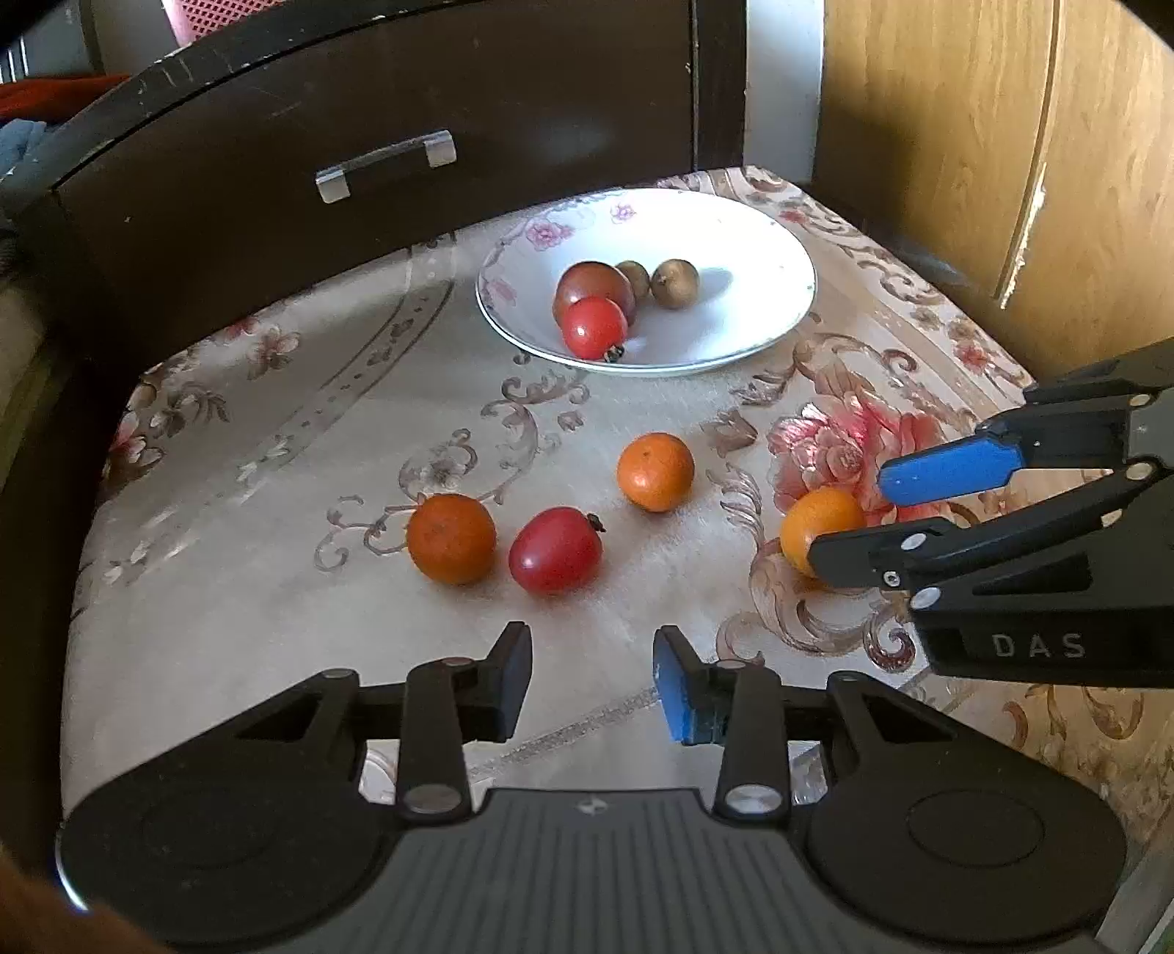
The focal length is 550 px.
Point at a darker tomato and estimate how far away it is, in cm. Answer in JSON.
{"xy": [596, 285], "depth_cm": 24.1}
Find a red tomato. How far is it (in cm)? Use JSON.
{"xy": [595, 327], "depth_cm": 22.3}
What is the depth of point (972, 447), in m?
0.139
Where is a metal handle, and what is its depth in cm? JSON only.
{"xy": [439, 150], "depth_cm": 27.9}
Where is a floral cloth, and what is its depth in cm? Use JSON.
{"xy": [294, 456], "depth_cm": 25.7}
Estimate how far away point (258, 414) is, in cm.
27.8
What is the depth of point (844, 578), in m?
0.157
